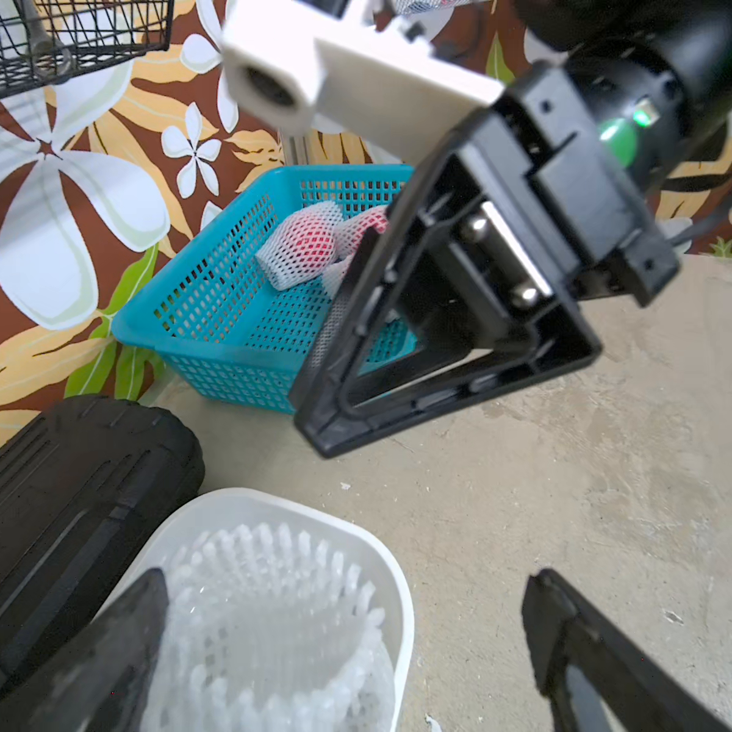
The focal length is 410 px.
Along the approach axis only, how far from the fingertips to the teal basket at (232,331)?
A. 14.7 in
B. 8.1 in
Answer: A.
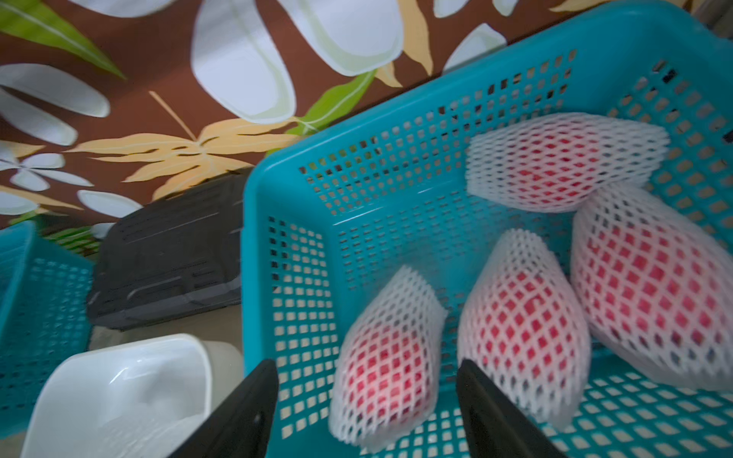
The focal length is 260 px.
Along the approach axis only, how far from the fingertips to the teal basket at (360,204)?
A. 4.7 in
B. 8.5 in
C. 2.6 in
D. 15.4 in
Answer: B.
